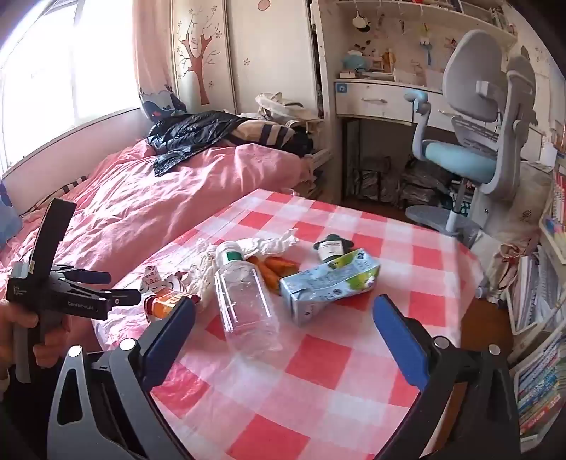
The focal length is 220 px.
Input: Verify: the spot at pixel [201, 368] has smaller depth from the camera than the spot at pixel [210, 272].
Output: Yes.
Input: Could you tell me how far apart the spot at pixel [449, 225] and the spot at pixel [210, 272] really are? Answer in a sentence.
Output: The 3D distance between the spot at pixel [449, 225] and the spot at pixel [210, 272] comes to 88.4 cm.
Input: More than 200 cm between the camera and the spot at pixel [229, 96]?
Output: No.
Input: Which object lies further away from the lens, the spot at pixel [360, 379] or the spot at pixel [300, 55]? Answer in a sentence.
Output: Of the two, the spot at pixel [360, 379] and the spot at pixel [300, 55], the farther is the spot at pixel [300, 55].
